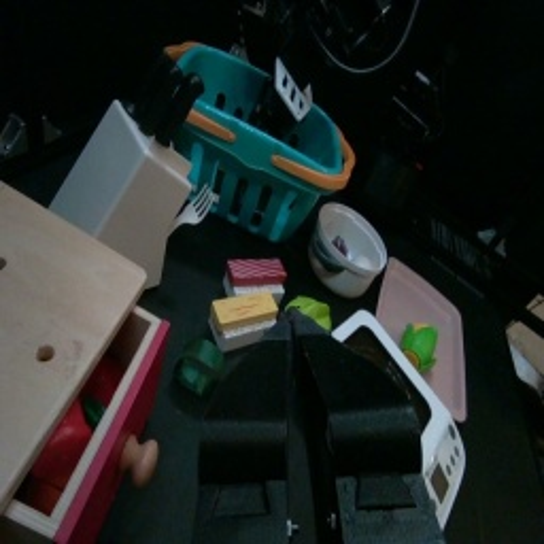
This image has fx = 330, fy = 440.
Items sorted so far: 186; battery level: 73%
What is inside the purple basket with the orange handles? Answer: The basket with orange handles is teal, not purple, and it has a spatula with a slotted white head sticking out of it.
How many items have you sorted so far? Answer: 186 items
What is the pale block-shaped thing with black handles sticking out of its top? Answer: It looks like a knife block.
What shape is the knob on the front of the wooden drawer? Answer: Rounded, like a ball
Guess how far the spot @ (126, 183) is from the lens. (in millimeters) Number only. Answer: 302
